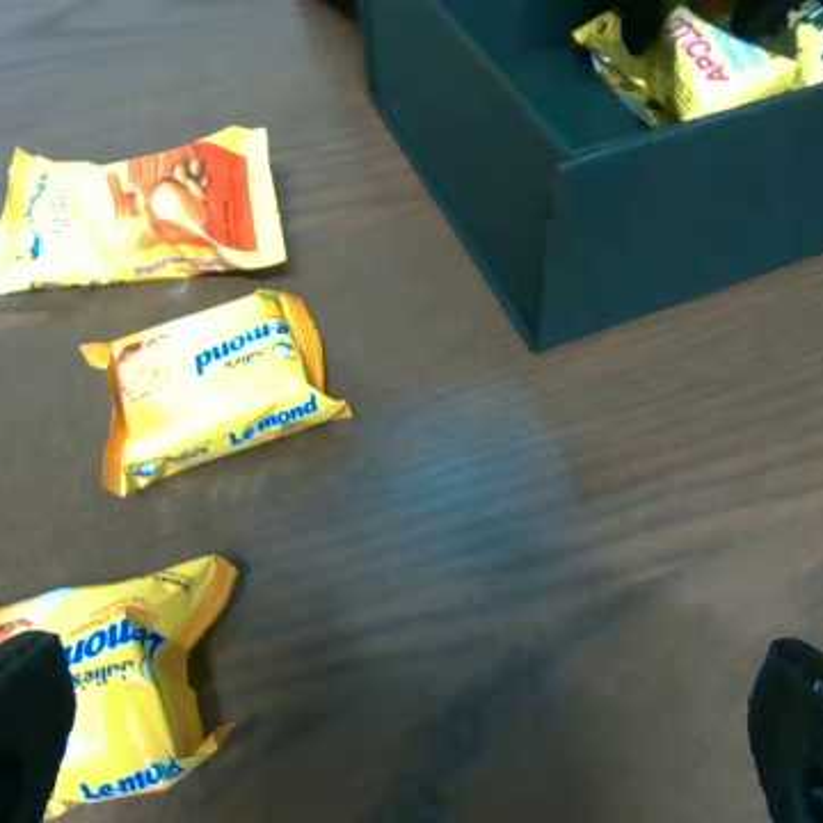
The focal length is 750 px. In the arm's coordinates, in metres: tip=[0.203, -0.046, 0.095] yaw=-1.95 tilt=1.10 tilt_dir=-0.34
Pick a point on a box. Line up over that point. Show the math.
Box: at (616, 216)
Where the gripper would land: (434, 814)
Error right in the image ~ 0.059 m
Error up in the image ~ 0.148 m
Image right, in the arm's axes = (cos(yaw), sin(yaw)) = (cos(-1.95), sin(-1.95)) = (-0.370, -0.929)
Image up, in the arm's axes = (-sin(yaw), cos(yaw)) = (0.929, -0.370)
Move = error right * image right + error up * image up = 0.059 * (-0.370, -0.929) + 0.148 * (0.929, -0.370) = (0.116, -0.110) m
New position = tip + move = (0.203, -0.046) + (0.116, -0.110) = (0.319, -0.156) m
Distance to move = sqrt(0.116**2 + (-0.110)**2) = 0.160 m
Lined up before the move (within 0.02 m)? 0.160 >= 0.02, so no
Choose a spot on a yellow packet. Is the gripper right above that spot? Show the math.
Yellow packet: at (163, 216)
Where the gripper would land: (434, 814)
Error right in the image ~ -0.097 m
Error up in the image ~ 0.198 m
Image right, in the arm's axes = (cos(yaw), sin(yaw)) = (cos(-1.95), sin(-1.95)) = (-0.370, -0.929)
Image up, in the arm's axes = (-sin(yaw), cos(yaw)) = (0.929, -0.370)
Move = error right * image right + error up * image up = -0.097 * (-0.370, -0.929) + 0.198 * (0.929, -0.370) = (0.220, 0.017) m
New position = tip + move = (0.203, -0.046) + (0.220, 0.017) = (0.423, -0.029) m
Distance to move = sqrt(0.220**2 + 0.017**2) = 0.221 m
Lined up (within 0.02 m)? 0.221 >= 0.02, so no
